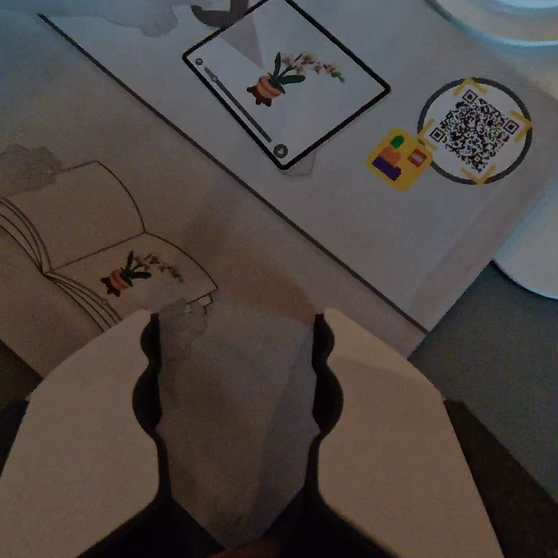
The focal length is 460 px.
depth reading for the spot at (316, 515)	2.6 inches
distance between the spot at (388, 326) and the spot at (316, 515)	3.4 inches
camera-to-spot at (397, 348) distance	5.7 inches
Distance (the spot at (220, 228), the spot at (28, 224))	2.5 inches
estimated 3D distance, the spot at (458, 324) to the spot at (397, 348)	0.8 inches
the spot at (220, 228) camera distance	6.0 inches
